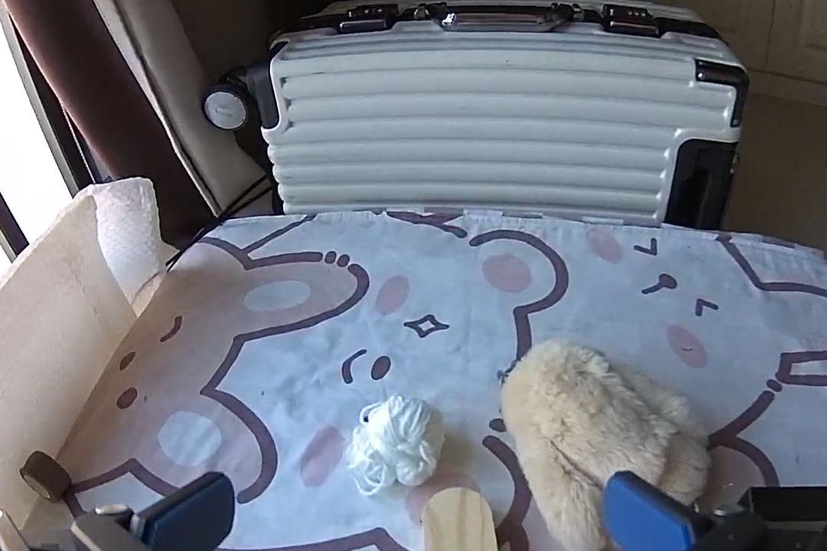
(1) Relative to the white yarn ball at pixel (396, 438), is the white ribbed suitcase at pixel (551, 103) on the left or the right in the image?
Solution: right
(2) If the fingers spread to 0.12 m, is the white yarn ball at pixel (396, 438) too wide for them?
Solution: no
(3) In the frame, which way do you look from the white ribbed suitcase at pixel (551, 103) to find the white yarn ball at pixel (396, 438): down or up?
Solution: down
